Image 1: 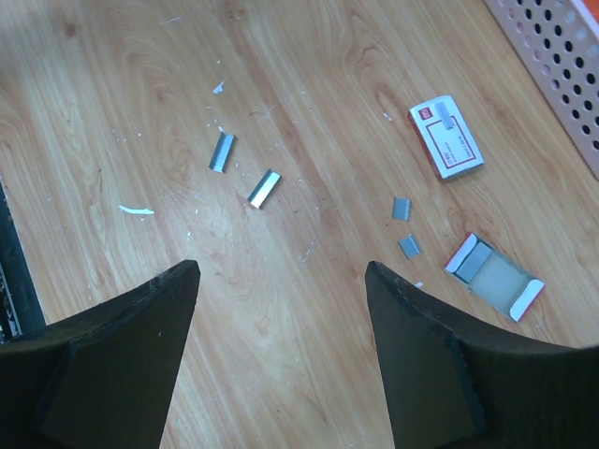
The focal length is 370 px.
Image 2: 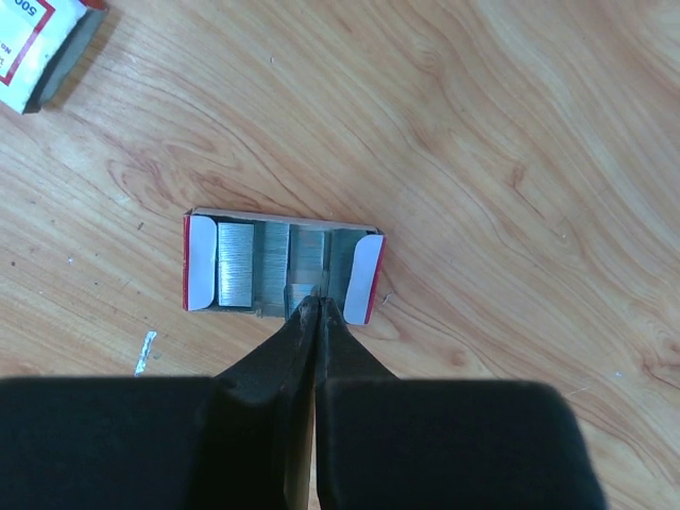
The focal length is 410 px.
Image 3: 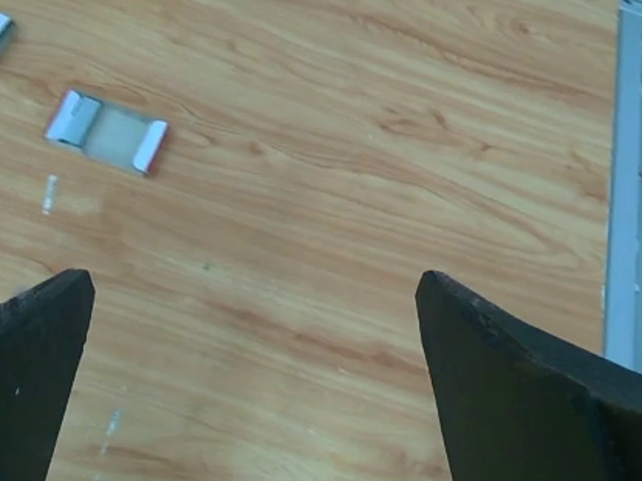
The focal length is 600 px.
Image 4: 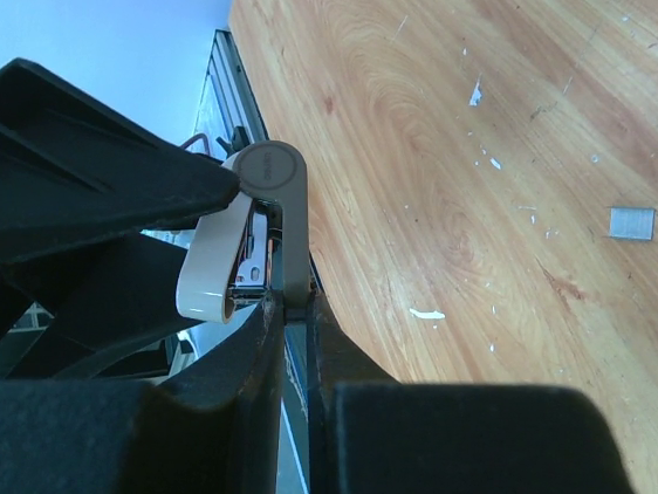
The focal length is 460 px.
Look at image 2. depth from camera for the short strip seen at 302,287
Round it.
0.16 m
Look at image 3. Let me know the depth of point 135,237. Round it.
0.37 m
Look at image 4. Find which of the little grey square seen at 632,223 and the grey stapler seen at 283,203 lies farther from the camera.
the little grey square
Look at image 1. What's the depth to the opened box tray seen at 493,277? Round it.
0.29 m
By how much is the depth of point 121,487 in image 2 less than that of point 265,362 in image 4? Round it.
0.06 m
